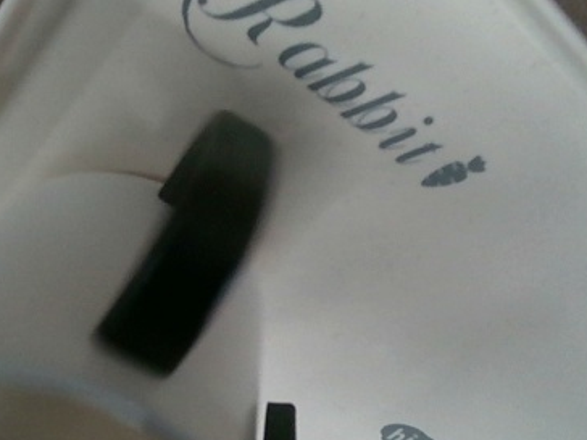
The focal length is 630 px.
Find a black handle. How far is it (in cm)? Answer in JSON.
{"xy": [194, 242], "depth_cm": 12.8}
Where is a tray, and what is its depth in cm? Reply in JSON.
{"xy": [536, 253], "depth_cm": 18.4}
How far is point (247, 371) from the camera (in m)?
0.16
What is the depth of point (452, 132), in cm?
16.0
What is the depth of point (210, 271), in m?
0.13
